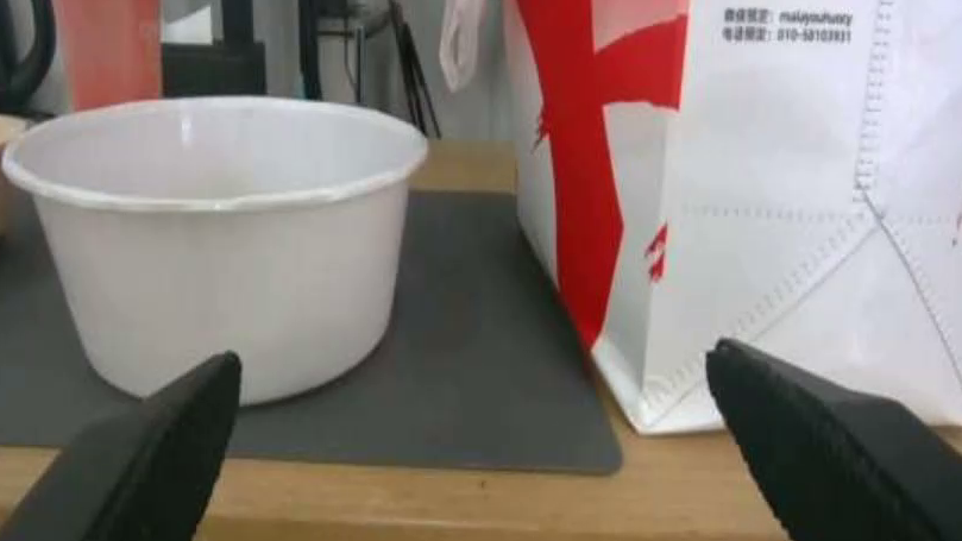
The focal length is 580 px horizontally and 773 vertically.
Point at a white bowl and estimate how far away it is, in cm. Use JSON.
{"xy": [217, 222], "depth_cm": 25.5}
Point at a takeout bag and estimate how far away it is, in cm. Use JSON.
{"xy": [752, 56], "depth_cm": 26.0}
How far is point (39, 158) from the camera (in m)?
0.33
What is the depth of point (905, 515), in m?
0.08
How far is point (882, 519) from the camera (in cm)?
8.0
